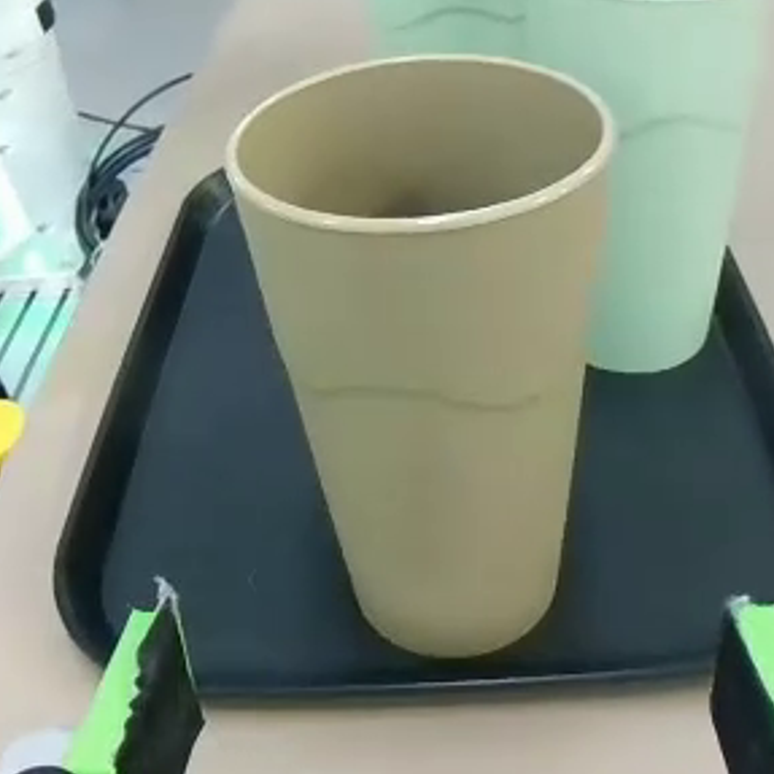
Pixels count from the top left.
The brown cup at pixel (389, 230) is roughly 7.1 cm across.
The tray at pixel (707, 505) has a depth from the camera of 32.2 cm.
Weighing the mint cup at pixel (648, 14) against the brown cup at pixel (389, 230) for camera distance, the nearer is the brown cup.
